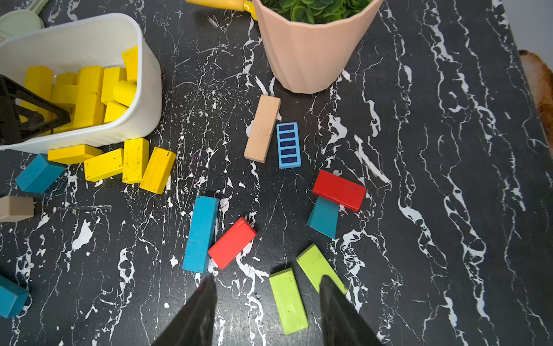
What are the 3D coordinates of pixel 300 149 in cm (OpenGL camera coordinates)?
(4.5, 3.4, -27.6)

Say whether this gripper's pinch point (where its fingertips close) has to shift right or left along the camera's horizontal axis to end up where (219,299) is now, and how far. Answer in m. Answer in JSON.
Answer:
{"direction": "left", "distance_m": 0.020}

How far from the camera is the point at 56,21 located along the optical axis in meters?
0.37

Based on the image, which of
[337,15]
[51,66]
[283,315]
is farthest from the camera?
[51,66]

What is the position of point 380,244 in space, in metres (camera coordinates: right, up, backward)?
(0.141, -0.081, -0.244)

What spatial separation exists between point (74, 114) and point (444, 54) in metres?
0.56

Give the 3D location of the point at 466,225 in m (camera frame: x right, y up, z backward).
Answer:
(0.244, -0.057, -0.238)

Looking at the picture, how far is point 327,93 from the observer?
0.29 metres

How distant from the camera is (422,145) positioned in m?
0.26

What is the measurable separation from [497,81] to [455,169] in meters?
0.13

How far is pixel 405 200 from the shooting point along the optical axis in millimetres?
250

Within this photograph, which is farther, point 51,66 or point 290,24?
point 51,66

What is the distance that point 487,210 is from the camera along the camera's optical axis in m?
0.24

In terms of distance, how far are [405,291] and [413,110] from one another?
0.725 ft

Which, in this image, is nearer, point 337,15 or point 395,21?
point 337,15

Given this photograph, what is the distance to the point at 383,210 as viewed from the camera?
251mm

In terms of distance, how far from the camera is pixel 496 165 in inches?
9.70

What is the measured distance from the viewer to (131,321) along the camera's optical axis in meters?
0.26

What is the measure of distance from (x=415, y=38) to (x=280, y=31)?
0.24m

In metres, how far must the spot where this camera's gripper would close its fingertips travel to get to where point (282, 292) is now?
0.16

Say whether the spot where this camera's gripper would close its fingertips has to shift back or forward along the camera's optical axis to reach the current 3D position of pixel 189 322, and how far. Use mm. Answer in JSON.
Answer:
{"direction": "back", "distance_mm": 32}

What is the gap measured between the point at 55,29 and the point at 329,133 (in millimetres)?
418

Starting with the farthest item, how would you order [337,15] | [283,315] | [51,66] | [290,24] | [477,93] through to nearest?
[51,66] > [477,93] > [283,315] > [337,15] > [290,24]

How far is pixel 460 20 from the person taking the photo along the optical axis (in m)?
0.29

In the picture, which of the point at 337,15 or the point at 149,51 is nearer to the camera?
the point at 337,15

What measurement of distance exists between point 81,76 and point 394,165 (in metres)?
0.48

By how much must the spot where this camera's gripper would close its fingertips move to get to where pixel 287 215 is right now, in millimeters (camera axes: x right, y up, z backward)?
(26, 0, -167)
